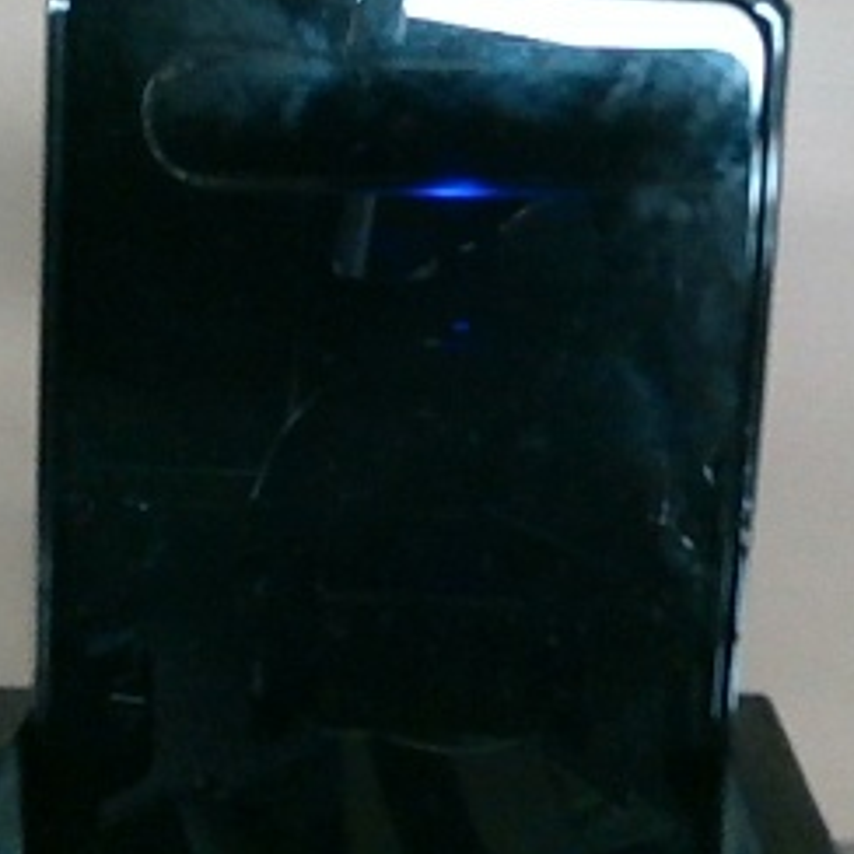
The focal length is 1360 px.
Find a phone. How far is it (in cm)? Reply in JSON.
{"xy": [411, 260], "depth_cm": 13.1}
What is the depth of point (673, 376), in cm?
13.2
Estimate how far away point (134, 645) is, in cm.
13.4
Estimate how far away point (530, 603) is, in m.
0.133
